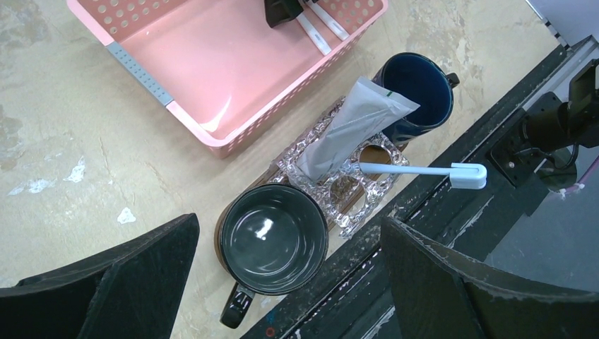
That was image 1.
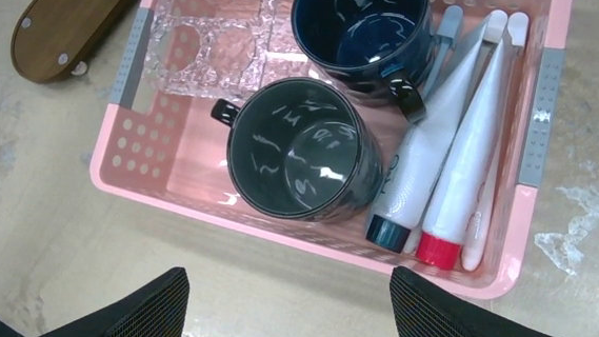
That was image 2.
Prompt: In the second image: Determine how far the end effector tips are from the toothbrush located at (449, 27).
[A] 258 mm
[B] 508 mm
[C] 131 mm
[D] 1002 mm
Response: [A] 258 mm

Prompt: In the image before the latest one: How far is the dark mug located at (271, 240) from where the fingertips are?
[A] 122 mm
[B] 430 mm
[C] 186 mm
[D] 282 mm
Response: [C] 186 mm

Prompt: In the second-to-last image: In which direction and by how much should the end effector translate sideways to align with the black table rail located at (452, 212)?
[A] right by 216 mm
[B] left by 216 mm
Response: [A] right by 216 mm

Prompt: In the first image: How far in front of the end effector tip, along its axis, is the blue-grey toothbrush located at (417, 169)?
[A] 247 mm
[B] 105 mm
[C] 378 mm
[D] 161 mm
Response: [B] 105 mm

